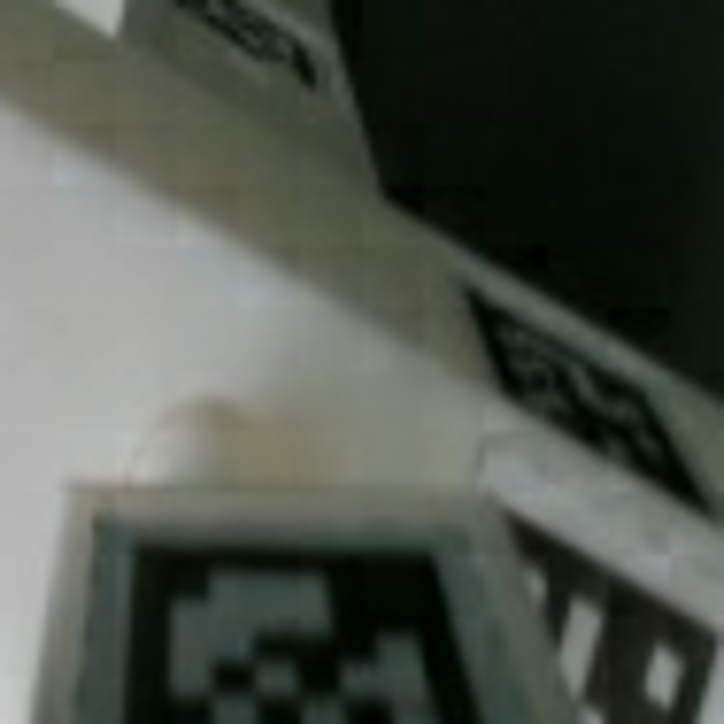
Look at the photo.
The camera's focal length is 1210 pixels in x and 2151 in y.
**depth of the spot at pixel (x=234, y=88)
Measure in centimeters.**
Approx. 13.3 centimeters.

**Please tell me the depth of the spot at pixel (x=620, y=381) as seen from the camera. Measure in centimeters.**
Approx. 12.6 centimeters.

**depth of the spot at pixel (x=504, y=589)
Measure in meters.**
Approx. 0.078 meters.

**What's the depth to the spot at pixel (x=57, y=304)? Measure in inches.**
Approx. 3.8 inches.

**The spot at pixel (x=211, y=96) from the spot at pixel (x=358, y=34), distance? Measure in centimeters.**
Approx. 7.5 centimeters.

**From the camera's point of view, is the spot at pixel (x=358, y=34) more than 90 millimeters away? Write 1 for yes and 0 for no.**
1

